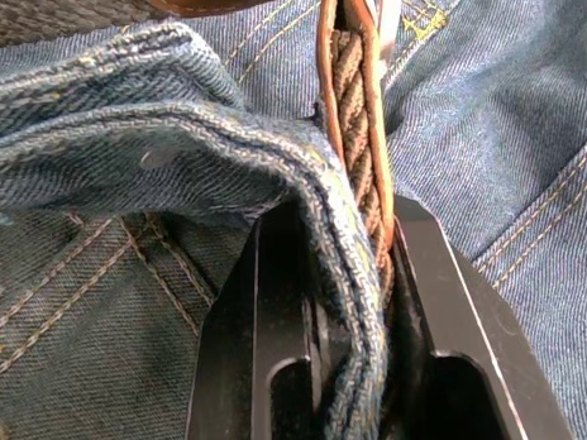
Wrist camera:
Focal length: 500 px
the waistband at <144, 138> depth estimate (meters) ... 0.070
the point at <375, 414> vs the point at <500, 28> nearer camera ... point at <375, 414>
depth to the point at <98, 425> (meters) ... 0.095
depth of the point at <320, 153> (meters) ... 0.067
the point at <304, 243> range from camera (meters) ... 0.069
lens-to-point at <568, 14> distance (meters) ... 0.156
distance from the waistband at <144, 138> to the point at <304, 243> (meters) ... 0.027
